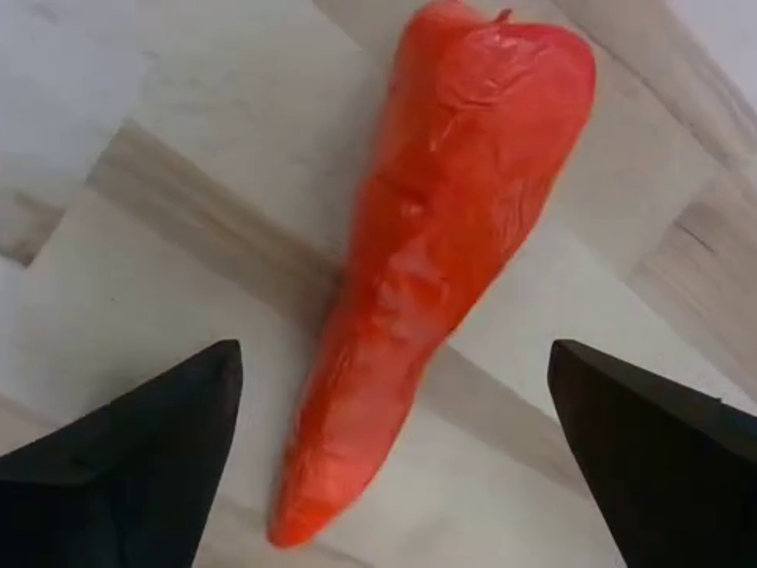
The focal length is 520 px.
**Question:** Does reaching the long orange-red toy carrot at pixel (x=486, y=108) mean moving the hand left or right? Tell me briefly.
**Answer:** Going by the photo, right.

